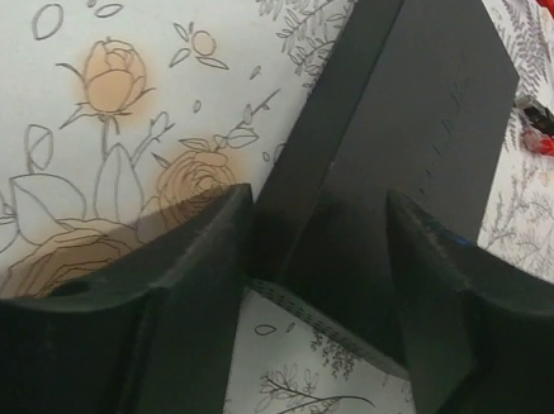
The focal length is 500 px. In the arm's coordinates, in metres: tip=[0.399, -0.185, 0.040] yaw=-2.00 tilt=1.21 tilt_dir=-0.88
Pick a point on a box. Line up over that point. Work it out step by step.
Box: pixel (397, 109)
Spot straight below the gripper: (317, 198)
Offset right in the image ≈ 0.034 m
Offset up in the image ≈ 0.031 m
Image right, in the arm's axes = (cos(yaw), sin(yaw)) = (cos(-2.00), sin(-2.00)) = (-0.416, -0.909)
Image up, in the arm's axes = (-sin(yaw), cos(yaw)) = (0.909, -0.416)
Move = offset right × image right + offset up × image up = 0.034 × (-0.416, -0.909) + 0.031 × (0.909, -0.416) = (0.014, -0.044) m
Goal = tip + move = (0.399, -0.185) + (0.014, -0.044) = (0.413, -0.229) m
Length of the move = √(0.014² + (-0.044)²) = 0.046 m
Lined up already (within 0.02 m)? 0.046 ≥ 0.02, so no
